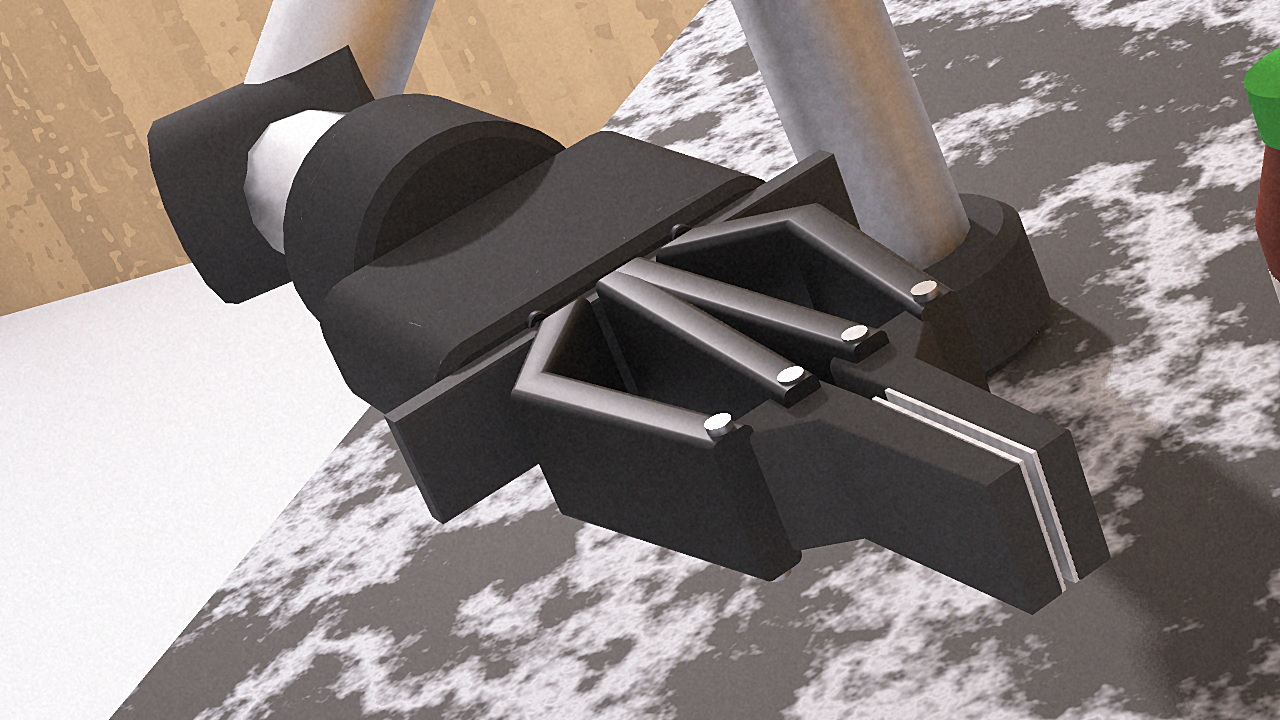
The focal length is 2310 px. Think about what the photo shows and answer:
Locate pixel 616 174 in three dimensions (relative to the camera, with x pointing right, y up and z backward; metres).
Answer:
(-0.005, 0.038, -0.478)

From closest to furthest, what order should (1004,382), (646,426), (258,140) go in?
(646,426), (258,140), (1004,382)

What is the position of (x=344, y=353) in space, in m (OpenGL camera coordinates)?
(-0.061, 0.001, -0.475)

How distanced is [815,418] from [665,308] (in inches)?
2.19

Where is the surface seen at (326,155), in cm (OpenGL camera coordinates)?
(-7.0, 4.6, -51.4)

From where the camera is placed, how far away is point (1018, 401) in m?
0.65

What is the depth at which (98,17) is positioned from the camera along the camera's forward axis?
341.9cm

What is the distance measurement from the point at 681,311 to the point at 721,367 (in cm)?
2.2

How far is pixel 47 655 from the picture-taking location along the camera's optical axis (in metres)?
2.60

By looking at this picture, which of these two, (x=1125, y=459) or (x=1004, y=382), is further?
(x=1004, y=382)

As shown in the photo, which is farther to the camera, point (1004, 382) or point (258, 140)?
point (1004, 382)

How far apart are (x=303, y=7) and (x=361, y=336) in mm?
153

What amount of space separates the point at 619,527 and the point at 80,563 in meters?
2.47

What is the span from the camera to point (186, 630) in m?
0.73

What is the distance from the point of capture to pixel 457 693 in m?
0.63

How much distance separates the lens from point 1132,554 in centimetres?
56.2

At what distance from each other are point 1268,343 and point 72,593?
227.1 centimetres

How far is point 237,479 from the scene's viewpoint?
2807 mm

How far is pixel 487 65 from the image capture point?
328.6 centimetres

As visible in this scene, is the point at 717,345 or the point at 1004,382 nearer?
the point at 717,345

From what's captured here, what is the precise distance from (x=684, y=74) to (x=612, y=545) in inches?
15.07

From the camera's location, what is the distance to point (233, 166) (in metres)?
0.57

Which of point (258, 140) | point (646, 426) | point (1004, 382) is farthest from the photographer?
point (1004, 382)
